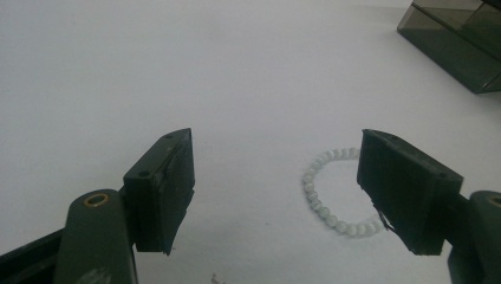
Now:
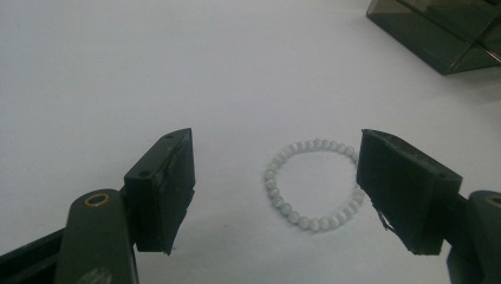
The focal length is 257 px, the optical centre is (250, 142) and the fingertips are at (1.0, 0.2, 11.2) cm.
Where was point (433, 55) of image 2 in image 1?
[465, 73]
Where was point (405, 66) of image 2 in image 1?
[436, 83]
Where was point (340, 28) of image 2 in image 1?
[371, 42]
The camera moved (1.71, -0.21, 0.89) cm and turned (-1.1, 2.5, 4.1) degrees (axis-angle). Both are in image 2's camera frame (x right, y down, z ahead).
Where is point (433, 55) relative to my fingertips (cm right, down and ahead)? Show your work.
Match in image 1: (465, 73)
Lens distortion: small
Without the rotation = (465, 73) rotated by (1.1, -2.5, -4.1) degrees = (442, 56)
Parallax in x = 442 - 433 = 9 px, too small to triangulate
Depth by eye ~ 26.9 cm
Right of the camera ~ 19.3 cm
Down from the camera ~ -9.2 cm
Offset = (right, down, depth) - fingertips = (19.3, -9.2, 26.9) - (1.0, 0.2, 11.2) = (18.3, -9.4, 15.7) cm
Between the fingers? no
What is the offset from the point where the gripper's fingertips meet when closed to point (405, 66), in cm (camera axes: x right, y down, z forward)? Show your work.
Match in image 1: (436, 83)
Lens distortion: small
Without the rotation = (436, 83) rotated by (1.1, -2.5, -4.1) degrees = (416, 67)
Parallax in x = 416 - 405 = 11 px
Pixels from centre = 416 - 250 = 166 px
Depth = (focal length * move right - pixels from centre * move ahead) / parallax = (257 * 1.71 - 166 * 0.89) / 11 = (439.47 - 147.74) / 11 = 291.73 / 11 = 26.5 cm
Right of the camera = (x - centre x) * depth / focal length = (405 - 250) * 26.5 / 257 = 16.0 cm
Down from the camera = (y - centre y) * depth / focal length = (66 - 142) * 26.5 / 257 = -7.8 cm
Offset = (right, down, depth) - fingertips = (16.0, -7.8, 26.5) - (1.0, 0.2, 11.2) = (15.0, -8.0, 15.3) cm
Between the fingers? no
